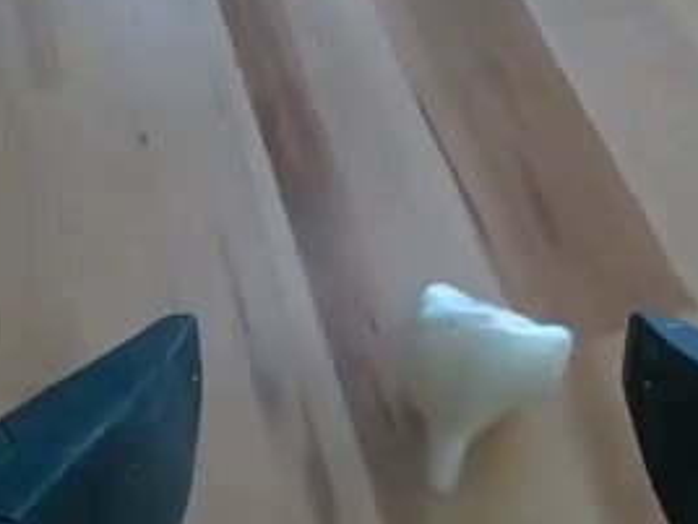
Query: Point (121, 334) — depth in m? A rough figure will do. Digits only.
Result: 0.20
Query: What is the distance between the camera and point (303, 415) in m? A rough figure will do. Digits only.
Result: 0.19
Query: camera to point (92, 308) distance pls
Give it in m. A rough figure will do. Digits only.
Result: 0.20
Query: depth from camera for point (220, 501)
Give it in m. A rough figure will do. Digits only.
Result: 0.18
